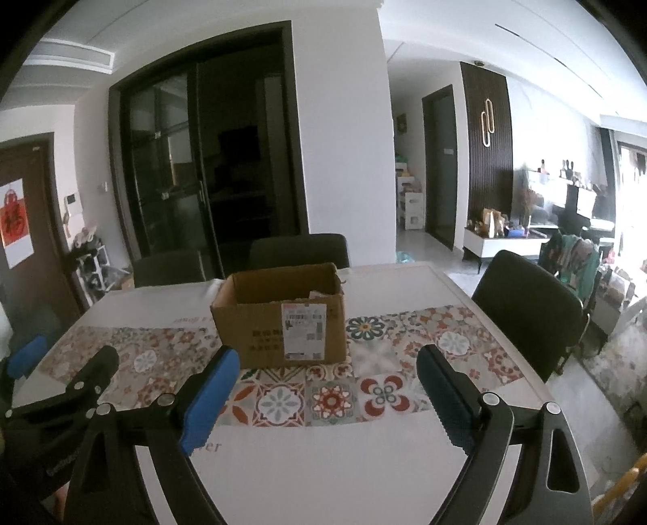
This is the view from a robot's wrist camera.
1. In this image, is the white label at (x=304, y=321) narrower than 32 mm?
nope
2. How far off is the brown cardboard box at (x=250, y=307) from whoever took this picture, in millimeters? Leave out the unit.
399
